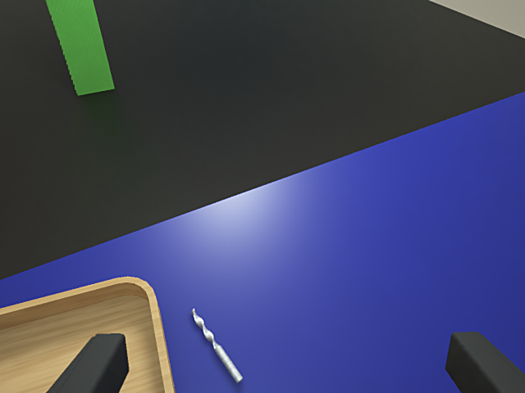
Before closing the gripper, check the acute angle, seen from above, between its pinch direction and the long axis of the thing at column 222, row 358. 52°
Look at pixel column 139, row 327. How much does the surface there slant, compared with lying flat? 0°
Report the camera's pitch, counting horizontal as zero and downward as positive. 45°
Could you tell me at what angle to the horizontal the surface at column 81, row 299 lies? 90°
